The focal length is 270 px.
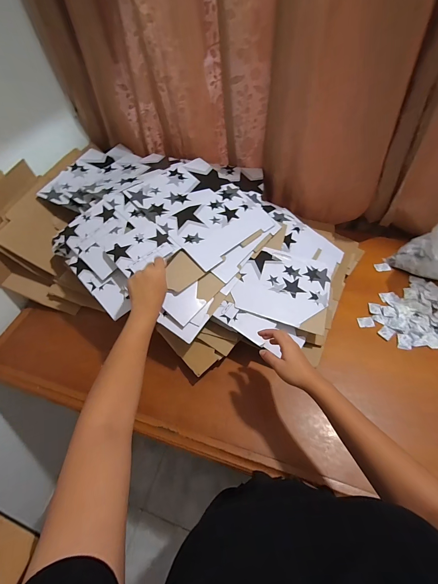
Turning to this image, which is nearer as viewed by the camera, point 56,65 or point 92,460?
point 92,460

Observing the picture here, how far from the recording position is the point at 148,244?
0.634m

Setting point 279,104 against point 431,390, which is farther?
point 279,104

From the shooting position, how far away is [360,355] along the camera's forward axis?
2.147ft

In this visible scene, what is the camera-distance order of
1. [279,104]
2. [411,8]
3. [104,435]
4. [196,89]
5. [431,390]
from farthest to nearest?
[196,89], [279,104], [431,390], [411,8], [104,435]

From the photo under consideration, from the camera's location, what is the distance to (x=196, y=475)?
1161 millimetres

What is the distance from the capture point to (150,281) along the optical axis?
0.488 meters

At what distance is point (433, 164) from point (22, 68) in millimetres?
1138

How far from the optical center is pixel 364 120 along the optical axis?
633 millimetres

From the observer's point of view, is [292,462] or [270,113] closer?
[292,462]

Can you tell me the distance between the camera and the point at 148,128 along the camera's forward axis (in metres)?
0.874

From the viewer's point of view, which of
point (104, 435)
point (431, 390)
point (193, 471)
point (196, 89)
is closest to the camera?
point (104, 435)

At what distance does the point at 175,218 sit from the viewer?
27.05 inches

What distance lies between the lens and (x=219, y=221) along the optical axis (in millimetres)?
710

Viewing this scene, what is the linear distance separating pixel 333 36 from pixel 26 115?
83.1 cm

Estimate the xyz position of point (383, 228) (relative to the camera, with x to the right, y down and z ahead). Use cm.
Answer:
(56.6, -21.8, 91.5)

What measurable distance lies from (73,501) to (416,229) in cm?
102.0

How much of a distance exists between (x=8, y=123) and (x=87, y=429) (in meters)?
0.886

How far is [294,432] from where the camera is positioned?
567 millimetres

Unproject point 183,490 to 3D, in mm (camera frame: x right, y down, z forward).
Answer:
(-154, 854, 1147)

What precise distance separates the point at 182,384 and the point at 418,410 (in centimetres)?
52.6

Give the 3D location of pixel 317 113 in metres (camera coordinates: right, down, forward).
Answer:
(0.242, -0.439, 0.657)

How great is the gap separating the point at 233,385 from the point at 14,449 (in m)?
0.813
